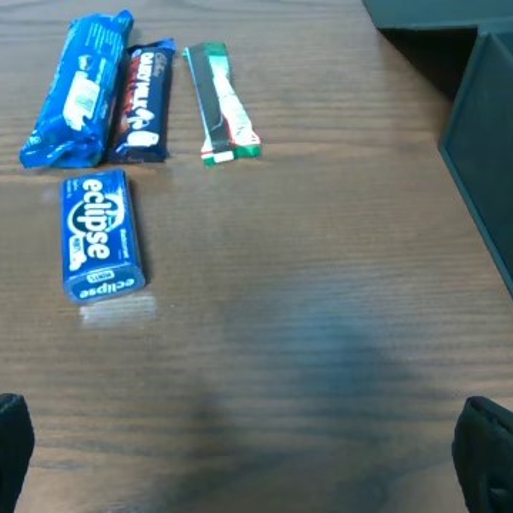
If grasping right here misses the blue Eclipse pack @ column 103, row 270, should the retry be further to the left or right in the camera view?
Left

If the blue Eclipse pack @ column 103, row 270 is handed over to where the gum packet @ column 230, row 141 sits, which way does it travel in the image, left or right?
Right

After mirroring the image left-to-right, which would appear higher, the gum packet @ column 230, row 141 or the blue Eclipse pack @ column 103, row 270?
The gum packet

